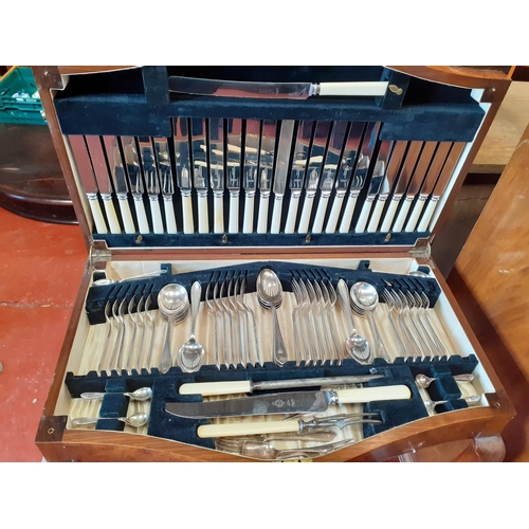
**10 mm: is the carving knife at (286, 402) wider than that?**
Yes

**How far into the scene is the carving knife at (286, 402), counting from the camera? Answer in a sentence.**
From where the picture was taken, the carving knife at (286, 402) is about 836 mm away.

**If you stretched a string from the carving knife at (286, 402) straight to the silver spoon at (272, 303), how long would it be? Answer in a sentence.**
The 3D distance between the carving knife at (286, 402) and the silver spoon at (272, 303) comes to 189 mm.

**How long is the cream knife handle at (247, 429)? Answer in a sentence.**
In the real world, the longest dimension of the cream knife handle at (247, 429) is about 134 mm.

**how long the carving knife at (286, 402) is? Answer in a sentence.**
The overall length of the carving knife at (286, 402) works out to 328 mm.

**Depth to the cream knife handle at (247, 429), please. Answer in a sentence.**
Along the camera's viewing axis, the cream knife handle at (247, 429) is 820 mm out.

